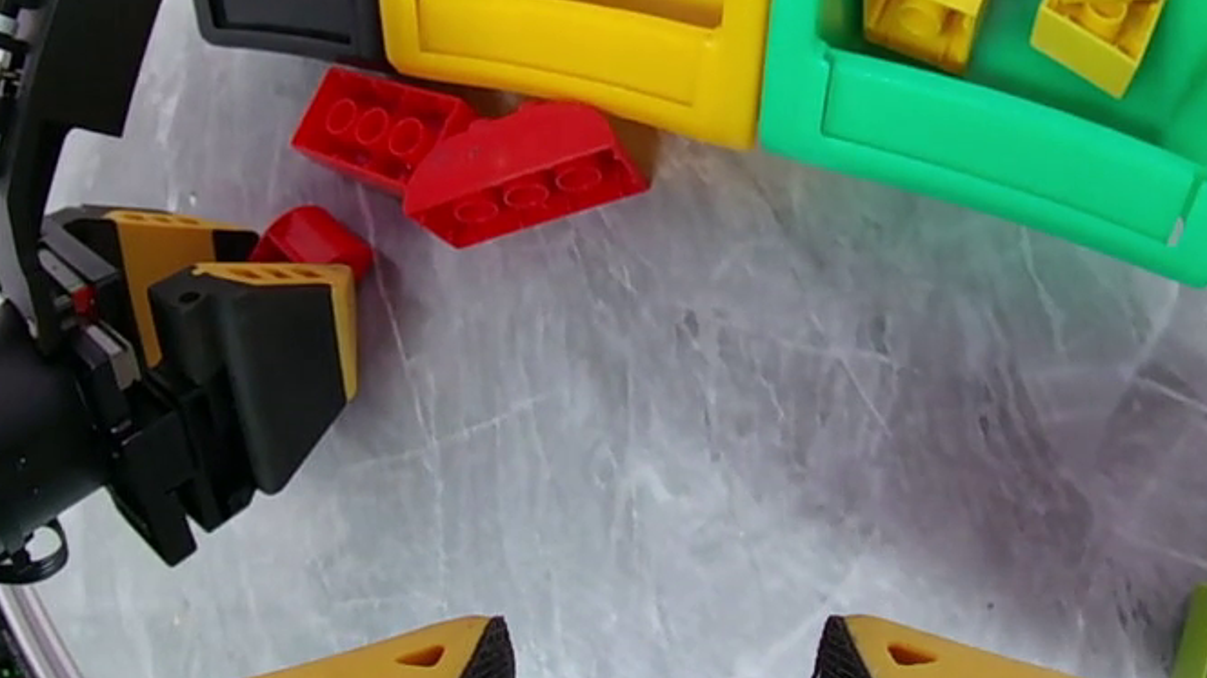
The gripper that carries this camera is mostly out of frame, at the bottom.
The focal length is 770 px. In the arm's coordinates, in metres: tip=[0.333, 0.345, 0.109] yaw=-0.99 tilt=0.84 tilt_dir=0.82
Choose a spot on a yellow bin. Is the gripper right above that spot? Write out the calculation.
Yellow bin: at (528, 40)
Where the gripper would land: (770, 589)
Error right in the picture ≈ -0.052 m
Error up in the picture ≈ 0.142 m
Picture right, in the arm's axes = (cos(yaw), sin(yaw)) = (cos(-0.99), sin(-0.99)) = (0.549, -0.836)
Picture up, in the arm's axes = (-sin(yaw), cos(yaw)) = (0.836, 0.549)
Move = error right × picture right + error up × picture up = -0.052 × (0.549, -0.836) + 0.142 × (0.836, 0.549) = (0.090, 0.121) m
Target = tip + move = (0.333, 0.345) + (0.090, 0.121) = (0.423, 0.466) m
Distance to move = √(0.090² + 0.121²) = 0.151 m
Lined up (within 0.02 m)? 0.151 ≥ 0.02, so no
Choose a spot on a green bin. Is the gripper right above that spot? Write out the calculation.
Green bin: at (1004, 151)
Where the gripper would land: (770, 589)
Error right in the picture ≈ 0.063 m
Error up in the picture ≈ 0.093 m
Picture right, in the arm's axes = (cos(yaw), sin(yaw)) = (cos(-0.99), sin(-0.99)) = (0.549, -0.836)
Picture up, in the arm's axes = (-sin(yaw), cos(yaw)) = (0.836, 0.549)
Move = error right × picture right + error up × picture up = 0.063 × (0.549, -0.836) + 0.093 × (0.836, 0.549) = (0.112, -0.002) m
Target = tip + move = (0.333, 0.345) + (0.112, -0.002) = (0.445, 0.343) m
Distance to move = √(0.112² + (-0.002)²) = 0.112 m
Lined up (within 0.02 m)? 0.112 ≥ 0.02, so no
